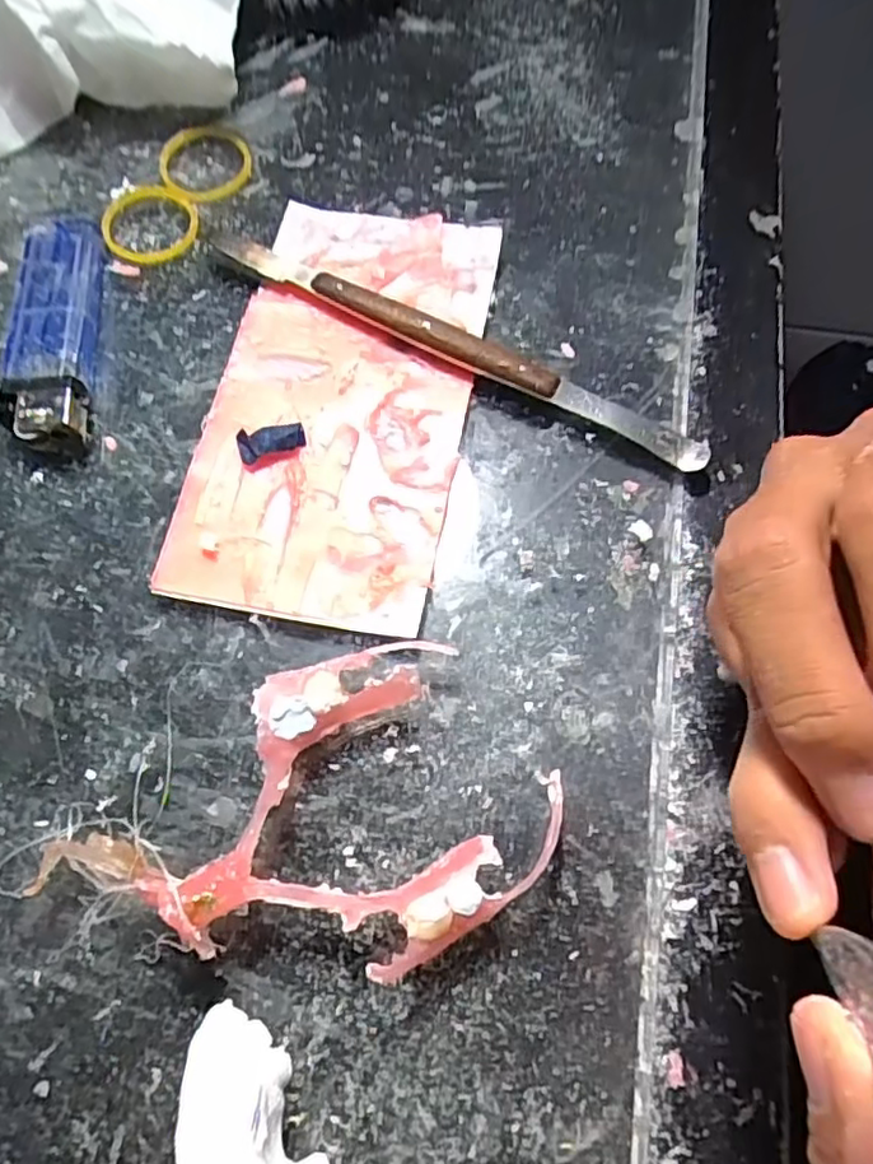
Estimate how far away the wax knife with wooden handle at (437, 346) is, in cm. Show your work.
Opposite edges: (218, 238), (709, 463)
Actual size ≈ 16.9 cm
Size in pixels = √((709 - 218)² + (463 - 238)²) = 540 px
Focal length ≈ 760 px
Distance from the camera = focal length · actual size / size in pixels = 760 · 16.9 / 540 = 23.8 cm
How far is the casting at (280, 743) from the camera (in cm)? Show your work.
Opposite edges: (28, 892), (560, 774)
Actual size ≈ 13.0 cm
Size in pixels = √((560 - 28)² + (892 - 774)²) = 545 px
Distance from the camera = focal length · actual size / size in pixels = 760 · 13.0 / 545 = 18.1 cm
